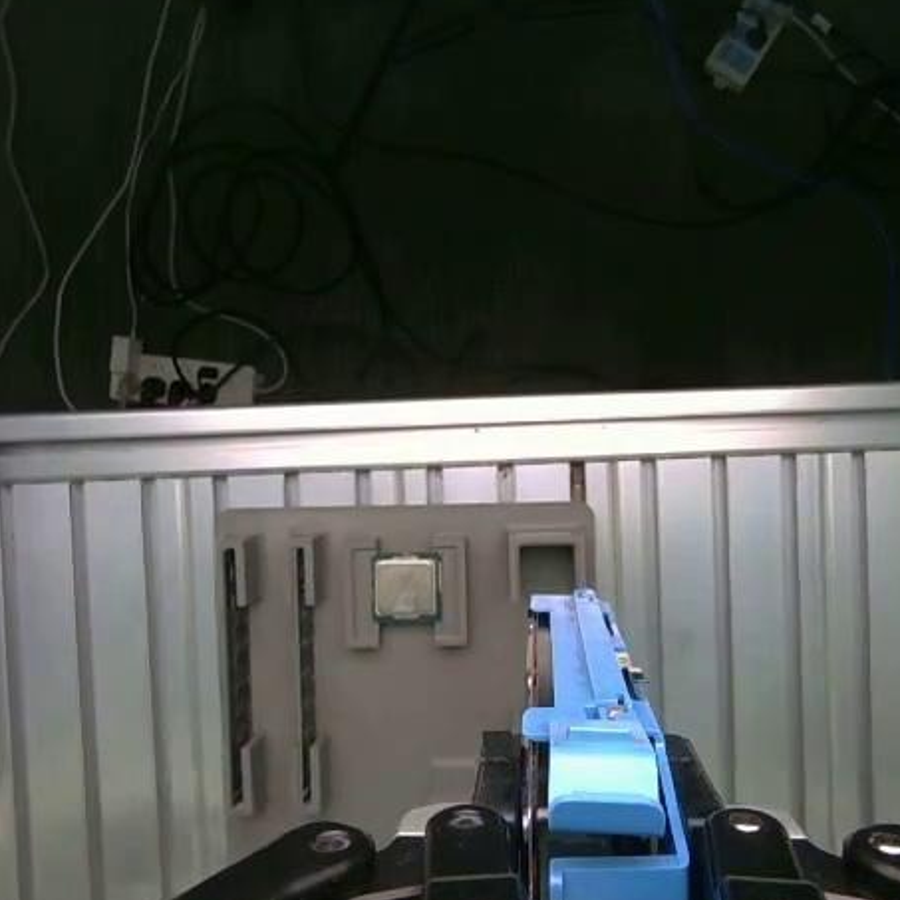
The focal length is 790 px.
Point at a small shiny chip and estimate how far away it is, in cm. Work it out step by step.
Location: (408, 581)
Edges: (374, 589), (440, 589)
Size in pixels = 440 - 374 = 66 px
Physical size ≈ 3.5 cm
Distance = focal length * physical size / size in pixels = 790 * 3.5 / 66 = 41.9 cm
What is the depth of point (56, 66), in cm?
124.6
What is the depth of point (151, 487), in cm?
43.5
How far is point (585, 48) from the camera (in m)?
1.25
